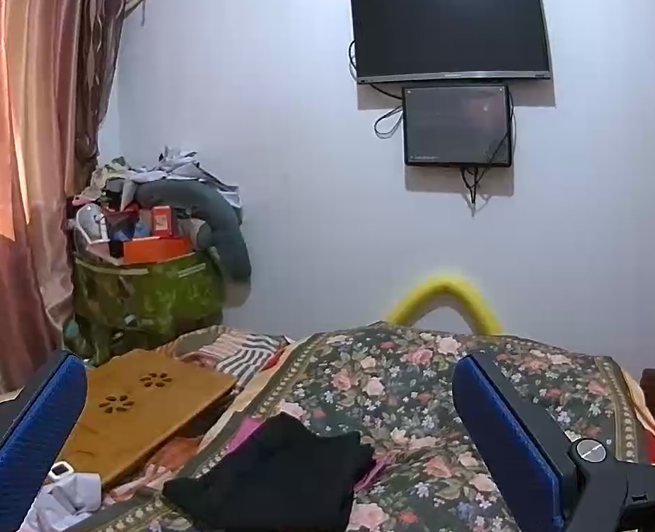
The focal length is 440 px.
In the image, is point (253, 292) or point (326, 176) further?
point (253, 292)

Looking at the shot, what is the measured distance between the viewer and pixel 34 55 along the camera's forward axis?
1.50 m

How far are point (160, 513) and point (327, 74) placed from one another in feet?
5.31

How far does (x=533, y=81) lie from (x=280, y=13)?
1088 mm

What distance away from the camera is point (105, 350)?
190.0 centimetres

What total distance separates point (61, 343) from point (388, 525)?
1.63m

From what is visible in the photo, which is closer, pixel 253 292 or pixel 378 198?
pixel 378 198

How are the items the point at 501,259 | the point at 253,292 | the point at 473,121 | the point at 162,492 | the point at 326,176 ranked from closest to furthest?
1. the point at 162,492
2. the point at 473,121
3. the point at 501,259
4. the point at 326,176
5. the point at 253,292

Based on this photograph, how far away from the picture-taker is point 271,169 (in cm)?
183.5

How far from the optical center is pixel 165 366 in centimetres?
102.1

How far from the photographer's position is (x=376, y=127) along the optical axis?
162.6 cm

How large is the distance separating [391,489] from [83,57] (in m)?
2.24

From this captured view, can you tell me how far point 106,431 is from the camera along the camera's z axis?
2.381 ft

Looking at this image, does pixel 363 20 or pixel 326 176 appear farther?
pixel 326 176

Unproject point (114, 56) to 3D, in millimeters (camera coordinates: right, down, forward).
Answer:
(-1117, -1121, 1931)

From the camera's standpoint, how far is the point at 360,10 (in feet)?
4.81

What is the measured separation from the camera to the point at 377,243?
1.73 meters

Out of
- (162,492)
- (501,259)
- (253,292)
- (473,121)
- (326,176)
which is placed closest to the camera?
(162,492)

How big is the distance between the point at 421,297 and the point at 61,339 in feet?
4.95

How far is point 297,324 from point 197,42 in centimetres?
142.5

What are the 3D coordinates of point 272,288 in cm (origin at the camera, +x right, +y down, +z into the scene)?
(-24.7, 10.5, 196.0)

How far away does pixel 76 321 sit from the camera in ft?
6.04

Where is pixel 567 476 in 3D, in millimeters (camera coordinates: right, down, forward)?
(51, 44, 73)
